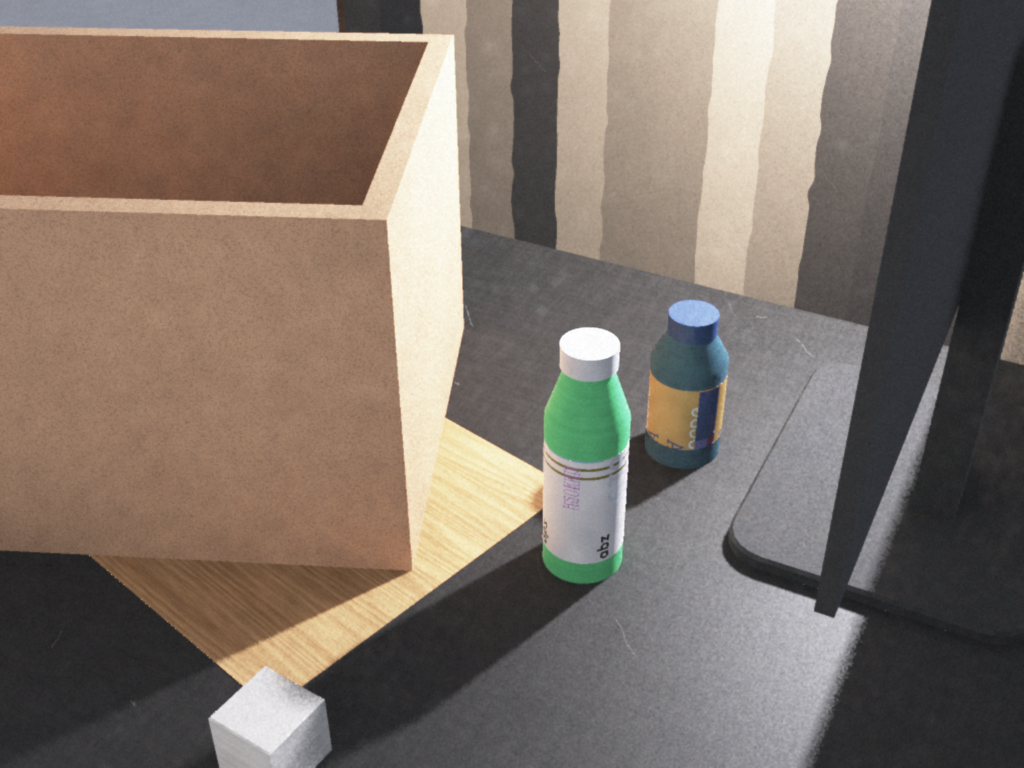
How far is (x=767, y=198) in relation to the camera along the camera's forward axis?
1126 mm

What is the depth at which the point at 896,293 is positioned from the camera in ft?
1.229

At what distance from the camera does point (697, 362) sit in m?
0.707

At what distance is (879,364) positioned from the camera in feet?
1.280

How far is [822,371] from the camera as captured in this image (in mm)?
818

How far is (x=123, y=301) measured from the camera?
584 millimetres

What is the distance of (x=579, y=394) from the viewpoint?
601 mm

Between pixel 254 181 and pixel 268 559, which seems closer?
pixel 268 559

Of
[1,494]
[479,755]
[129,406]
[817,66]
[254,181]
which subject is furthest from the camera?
[817,66]

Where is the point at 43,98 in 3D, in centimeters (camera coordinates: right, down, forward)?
(-31.2, -19.0, 79.3)

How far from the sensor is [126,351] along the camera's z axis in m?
0.602

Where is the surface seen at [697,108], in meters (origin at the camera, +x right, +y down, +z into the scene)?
(0.173, -0.258, 1.114)

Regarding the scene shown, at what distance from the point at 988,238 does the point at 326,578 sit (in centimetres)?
39.5

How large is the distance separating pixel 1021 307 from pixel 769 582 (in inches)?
21.05

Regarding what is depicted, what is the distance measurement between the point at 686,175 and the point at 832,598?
761mm

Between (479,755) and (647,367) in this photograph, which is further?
(647,367)

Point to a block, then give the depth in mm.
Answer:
(271, 725), 538 mm

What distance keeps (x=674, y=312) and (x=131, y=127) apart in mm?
386
